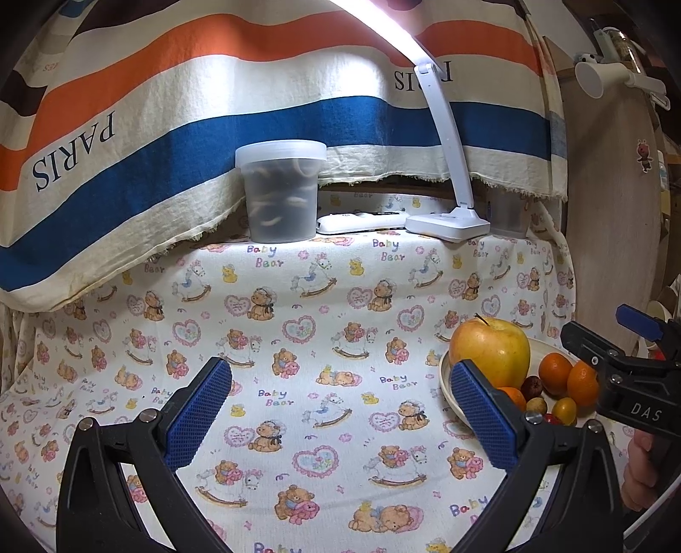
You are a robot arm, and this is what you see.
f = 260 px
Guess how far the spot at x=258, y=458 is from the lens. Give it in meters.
0.17 m from the camera.
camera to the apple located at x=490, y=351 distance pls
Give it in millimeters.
197 mm.
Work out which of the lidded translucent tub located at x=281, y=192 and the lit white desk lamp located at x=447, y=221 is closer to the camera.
The lidded translucent tub is nearer.
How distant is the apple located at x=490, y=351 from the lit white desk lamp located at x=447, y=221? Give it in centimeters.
Roughly 17 cm.
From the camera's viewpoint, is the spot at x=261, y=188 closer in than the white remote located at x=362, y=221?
Yes.
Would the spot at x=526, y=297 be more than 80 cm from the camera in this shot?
No.
